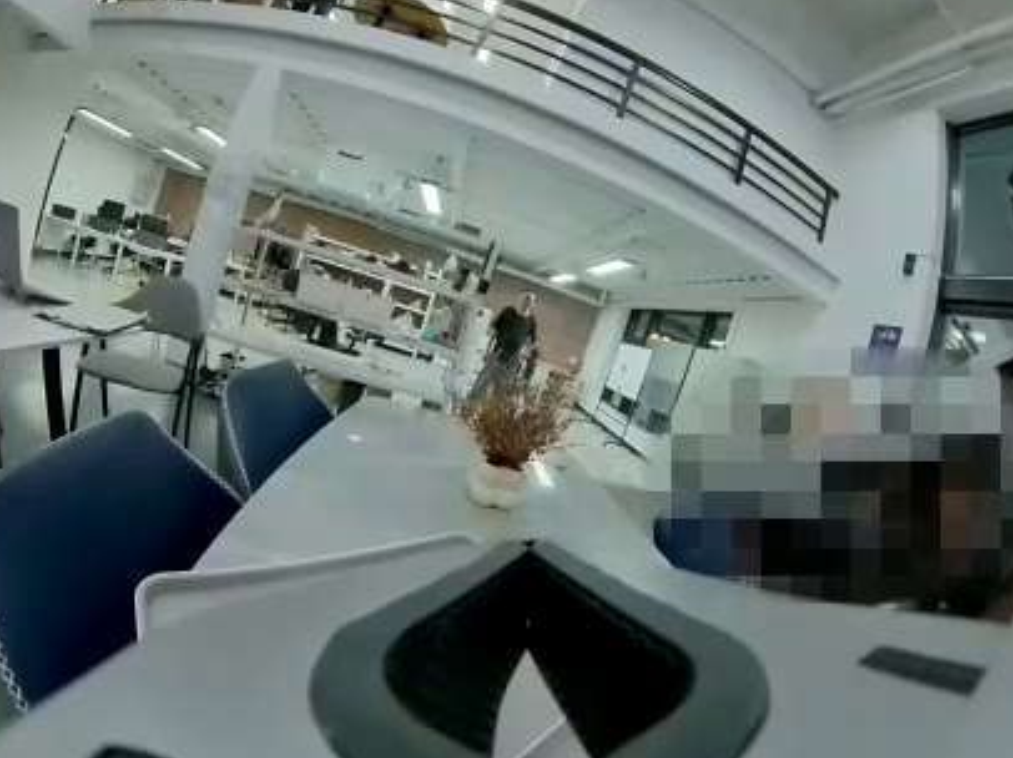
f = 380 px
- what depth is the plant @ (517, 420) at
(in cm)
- The plant @ (517, 420) sits about 60.3 centimeters away.
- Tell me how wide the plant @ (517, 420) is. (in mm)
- roughly 177 millimeters
